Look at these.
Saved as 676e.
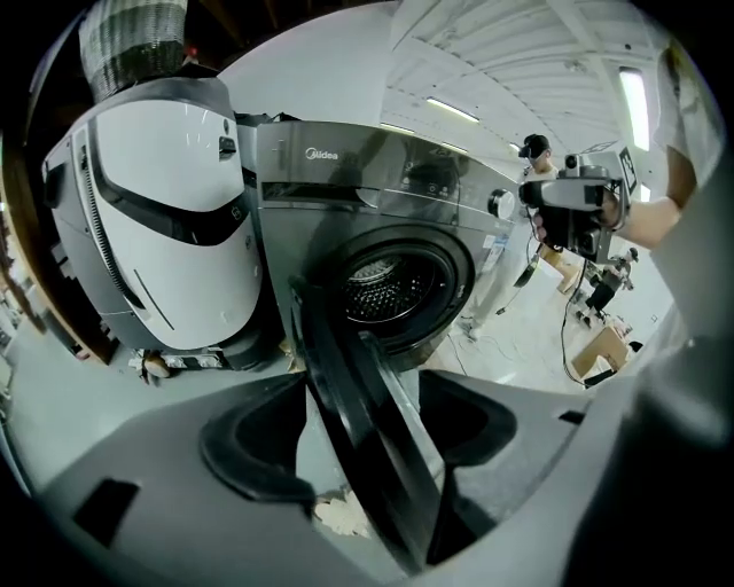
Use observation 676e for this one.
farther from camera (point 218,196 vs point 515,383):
Point 515,383
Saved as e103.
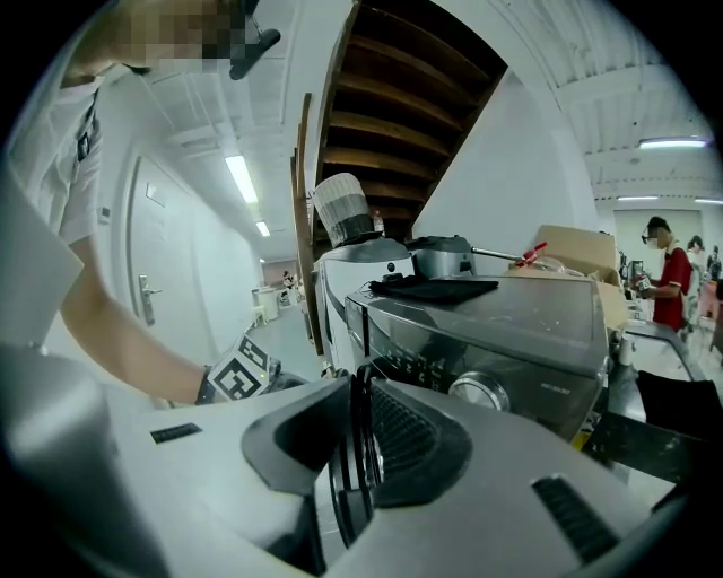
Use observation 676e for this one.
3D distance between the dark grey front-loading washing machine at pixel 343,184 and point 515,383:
184.4 centimeters
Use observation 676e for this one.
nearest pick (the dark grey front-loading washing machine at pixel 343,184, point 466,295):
The dark grey front-loading washing machine at pixel 343,184
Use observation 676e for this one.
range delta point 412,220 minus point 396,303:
-34.0 centimeters
